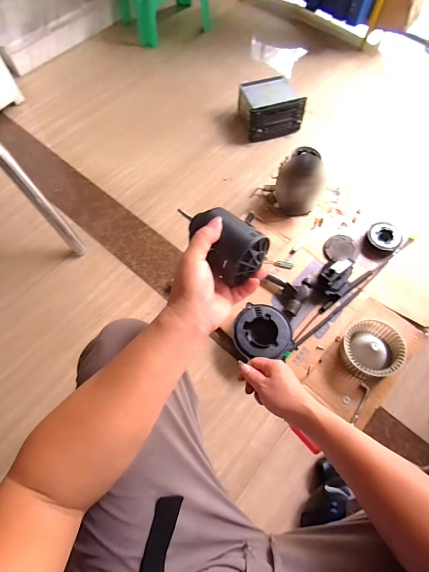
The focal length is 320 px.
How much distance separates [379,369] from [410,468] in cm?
46.6

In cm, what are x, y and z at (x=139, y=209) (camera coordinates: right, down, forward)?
(-25.5, -26.1, 109.9)

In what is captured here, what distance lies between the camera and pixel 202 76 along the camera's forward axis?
1.436m

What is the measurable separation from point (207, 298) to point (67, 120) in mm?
1361

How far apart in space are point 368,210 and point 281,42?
105.0cm

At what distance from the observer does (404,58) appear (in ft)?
4.865

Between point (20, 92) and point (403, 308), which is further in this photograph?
point (20, 92)

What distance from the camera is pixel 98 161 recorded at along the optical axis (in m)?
1.216

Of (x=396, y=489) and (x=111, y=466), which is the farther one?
(x=396, y=489)

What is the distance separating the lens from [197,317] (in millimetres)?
344

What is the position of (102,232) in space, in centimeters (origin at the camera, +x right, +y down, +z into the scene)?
(-36.6, -17.4, 104.9)

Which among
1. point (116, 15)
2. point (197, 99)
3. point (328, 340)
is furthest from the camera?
point (116, 15)

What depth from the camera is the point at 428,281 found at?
95.6 centimetres

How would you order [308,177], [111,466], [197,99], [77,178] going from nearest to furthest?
[111,466], [308,177], [77,178], [197,99]

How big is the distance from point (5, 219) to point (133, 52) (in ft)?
3.475

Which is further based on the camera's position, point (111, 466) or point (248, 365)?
point (248, 365)

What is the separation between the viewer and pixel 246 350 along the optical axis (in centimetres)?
82.5

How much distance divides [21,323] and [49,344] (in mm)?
114

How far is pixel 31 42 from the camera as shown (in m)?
1.399

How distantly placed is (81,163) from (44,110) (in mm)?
395

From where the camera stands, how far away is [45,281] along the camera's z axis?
98.5 centimetres

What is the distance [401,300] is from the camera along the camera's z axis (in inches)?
37.16

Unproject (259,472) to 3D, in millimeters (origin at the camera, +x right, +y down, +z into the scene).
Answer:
(109, 447, 769)
